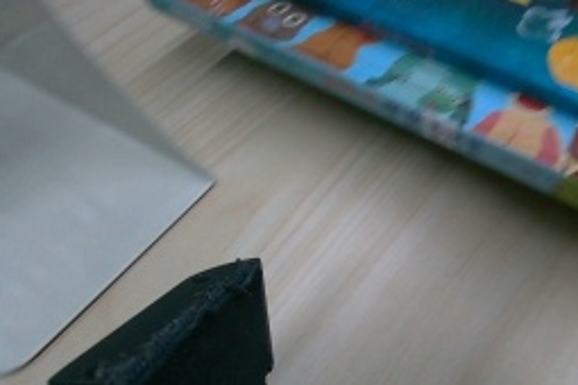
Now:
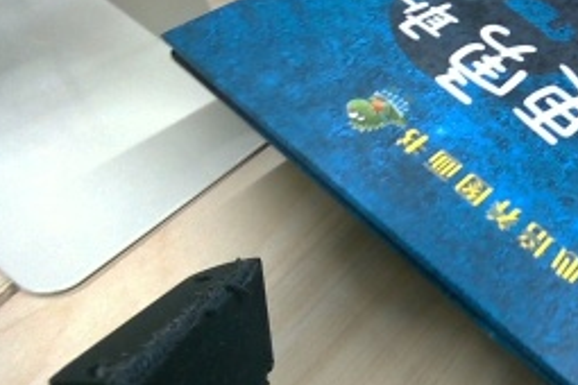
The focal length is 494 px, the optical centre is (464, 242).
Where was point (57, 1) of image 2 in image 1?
[17, 109]
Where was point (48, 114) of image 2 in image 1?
[8, 210]
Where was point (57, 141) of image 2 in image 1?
[15, 232]
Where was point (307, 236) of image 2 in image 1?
hidden
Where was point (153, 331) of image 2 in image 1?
on the gripper
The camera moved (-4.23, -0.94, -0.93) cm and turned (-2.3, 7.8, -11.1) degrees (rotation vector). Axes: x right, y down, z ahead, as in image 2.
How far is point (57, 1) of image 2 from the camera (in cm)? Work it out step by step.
In image 1: (17, 109)
Lens distortion: small
With the camera's turn undone = (17, 109) rotated by (2.3, -7.8, 11.1) degrees = (-88, -39)
Parallax in x = -88 - 57 = -145 px
Pixels from centre = -88 - 464 = -552 px
Depth = (focal length * move right - pixels from centre * move ahead) / parallax = (494 * (-4.23) - (-552) * (-0.93)) / (-145) = (-2089.62 - 513.36) / (-145) = -2602.98 / (-145) = 18.0 cm
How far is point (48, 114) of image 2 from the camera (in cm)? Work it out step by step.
In image 1: (8, 210)
Lens distortion: small
With the camera's turn undone = (8, 210) rotated by (2.3, -7.8, 11.1) degrees = (-119, 75)
Parallax in x = -119 - 48 = -167 px
Pixels from centre = -119 - 464 = -583 px
Depth = (focal length * move right - pixels from centre * move ahead) / parallax = (494 * (-4.23) - (-583) * (-0.93)) / (-167) = (-2089.62 - 542.19) / (-167) = -2631.81 / (-167) = 15.8 cm
